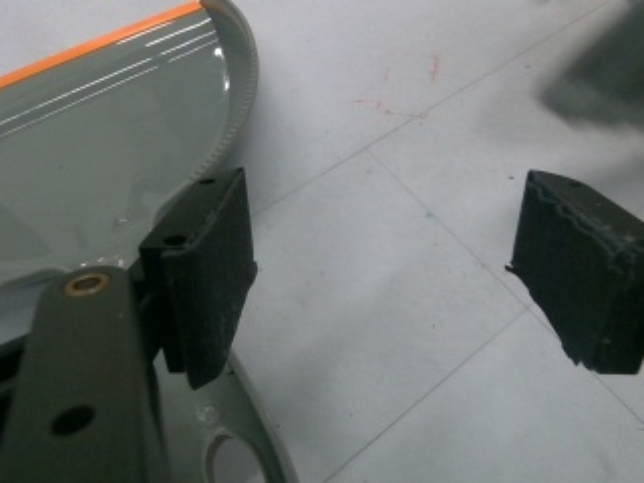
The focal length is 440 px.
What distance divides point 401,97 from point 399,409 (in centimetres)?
13.9

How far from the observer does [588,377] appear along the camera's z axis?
0.444ft

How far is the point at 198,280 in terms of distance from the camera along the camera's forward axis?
8.0 cm

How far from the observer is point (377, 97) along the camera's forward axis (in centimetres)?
20.5

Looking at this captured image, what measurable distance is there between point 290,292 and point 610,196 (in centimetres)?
13.4

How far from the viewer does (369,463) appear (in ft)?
0.429

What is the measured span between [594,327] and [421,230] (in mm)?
92

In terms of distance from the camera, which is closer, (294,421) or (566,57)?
(294,421)

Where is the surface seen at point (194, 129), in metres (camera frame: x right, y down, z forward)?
(-0.057, -0.051, 0.203)

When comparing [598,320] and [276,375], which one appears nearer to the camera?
[598,320]

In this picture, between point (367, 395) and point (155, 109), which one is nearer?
point (367, 395)

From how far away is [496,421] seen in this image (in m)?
0.132

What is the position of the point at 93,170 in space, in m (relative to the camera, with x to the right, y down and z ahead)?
(-0.098, -0.031, 0.196)

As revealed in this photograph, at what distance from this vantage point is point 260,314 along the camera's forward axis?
0.158 meters

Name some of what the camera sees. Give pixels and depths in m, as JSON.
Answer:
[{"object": "dustpan", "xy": [63, 151], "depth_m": 0.203}]

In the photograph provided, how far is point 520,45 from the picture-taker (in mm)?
214

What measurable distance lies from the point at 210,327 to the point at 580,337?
0.242ft

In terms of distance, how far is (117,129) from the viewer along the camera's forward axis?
0.207 m
